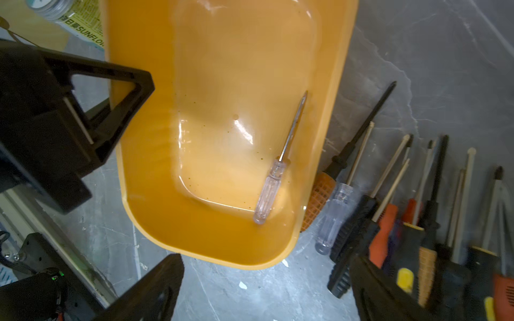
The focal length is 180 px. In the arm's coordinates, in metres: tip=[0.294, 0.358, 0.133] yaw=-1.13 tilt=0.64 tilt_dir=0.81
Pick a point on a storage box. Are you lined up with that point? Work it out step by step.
Storage box: pixel (144, 178)
Where the gripper would land if lowered straight down: (284, 230)
Gap right in the image ≈ -0.138 m
Gap up in the image ≈ 0.045 m
Image right, in the arm's axes = (cos(yaw), sin(yaw)) = (cos(-1.13), sin(-1.13)) = (0.427, -0.904)
Image up, in the arm's axes = (-sin(yaw), cos(yaw)) = (0.904, 0.427)
Move = gap right × image right + gap up × image up = -0.138 × (0.427, -0.904) + 0.045 × (0.904, 0.427) = (-0.018, 0.144) m
Goal = tip + move = (0.294, 0.358) + (-0.018, 0.144) = (0.276, 0.502) m
Distance to move = √((-0.018)² + 0.144²) = 0.145 m
Lined up (within 0.02 m)? 0.145 ≥ 0.02, so no
